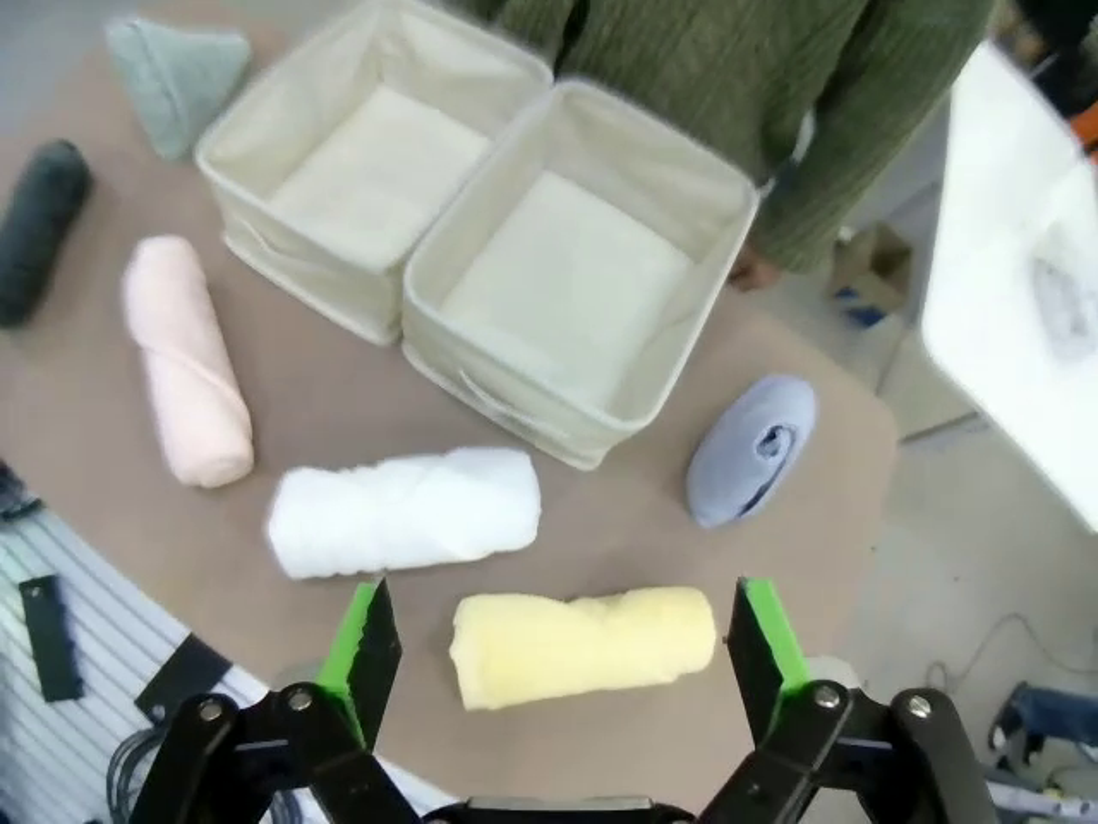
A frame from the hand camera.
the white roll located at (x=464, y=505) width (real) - 0.09 meters.
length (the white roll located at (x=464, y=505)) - 0.21 meters.
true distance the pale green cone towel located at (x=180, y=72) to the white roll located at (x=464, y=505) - 0.51 meters.
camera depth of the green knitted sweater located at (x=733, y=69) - 0.51 meters.
